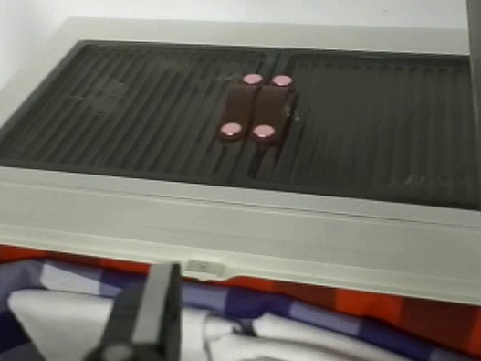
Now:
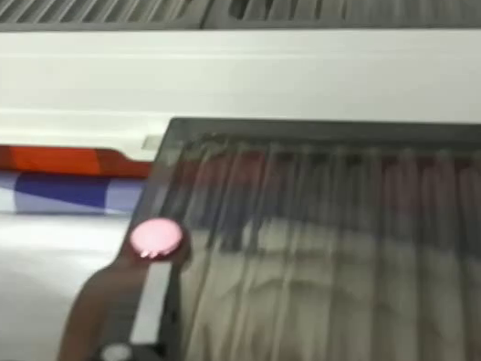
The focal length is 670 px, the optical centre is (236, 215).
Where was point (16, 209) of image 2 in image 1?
[100, 293]
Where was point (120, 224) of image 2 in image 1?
hidden
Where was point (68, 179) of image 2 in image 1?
[135, 276]
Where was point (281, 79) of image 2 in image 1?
[276, 227]
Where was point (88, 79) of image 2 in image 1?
[154, 217]
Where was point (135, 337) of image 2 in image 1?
on the gripper
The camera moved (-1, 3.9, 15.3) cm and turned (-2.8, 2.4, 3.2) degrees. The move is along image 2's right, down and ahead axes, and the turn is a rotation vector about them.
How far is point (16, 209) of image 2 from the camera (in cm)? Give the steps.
Match in image 1: (100, 293)
Lens distortion: small
With the camera's turn undone = (100, 293) rotated by (2.8, -2.4, -3.2) degrees = (75, 269)
Disparity in y = 269 - 209 = 60 px
Pixels from centre = 269 - 215 = 54 px
Depth = (focal length × move down - pixels from centre × move ahead) / disparity = (670 × 3.9 - 54 × 15.3) / 60 = (2613 - 826.2) / 60 = 1786.8 / 60 = 29.8 cm
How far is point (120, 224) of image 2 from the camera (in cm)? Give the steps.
Match in image 1: hidden, so can't triangulate
Depth ≈ 29.3 cm
